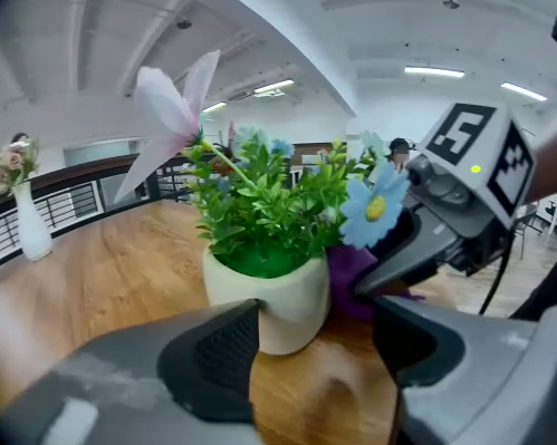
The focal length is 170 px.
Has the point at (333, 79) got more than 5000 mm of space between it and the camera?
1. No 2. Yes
1
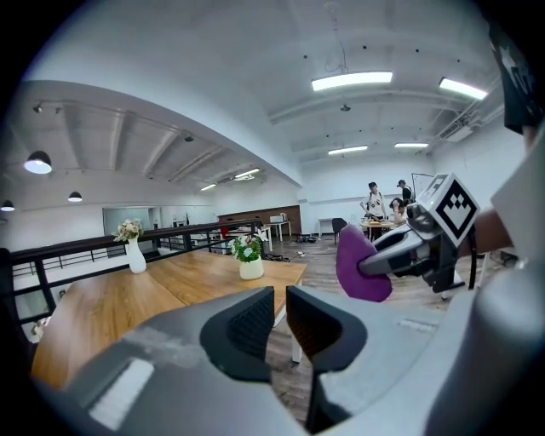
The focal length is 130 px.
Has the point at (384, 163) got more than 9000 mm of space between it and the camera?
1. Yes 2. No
2
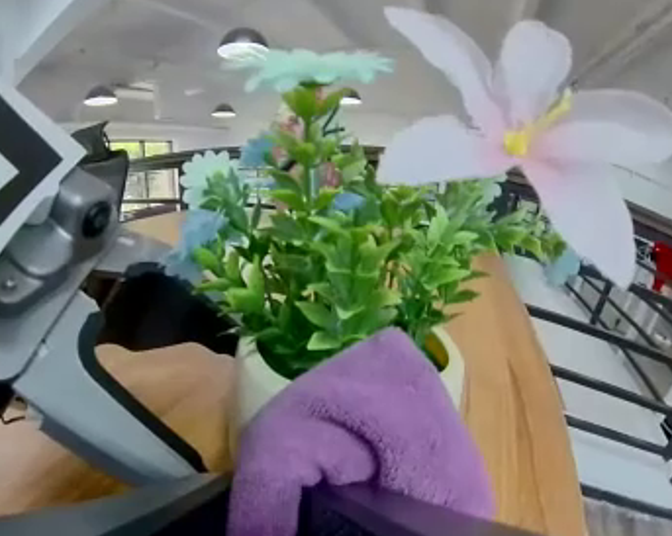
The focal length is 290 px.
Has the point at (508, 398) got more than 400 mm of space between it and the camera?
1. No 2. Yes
1
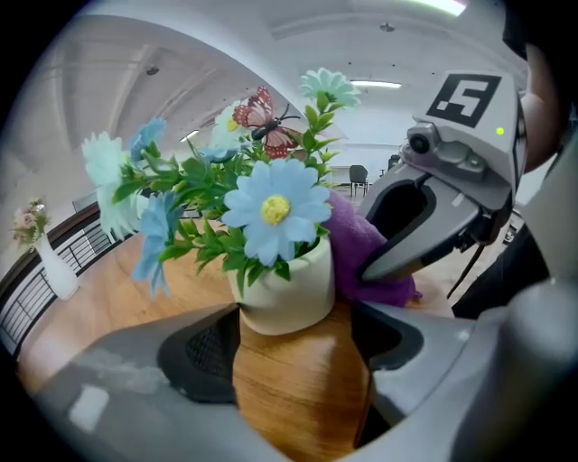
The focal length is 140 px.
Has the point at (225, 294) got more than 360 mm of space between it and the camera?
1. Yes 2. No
2
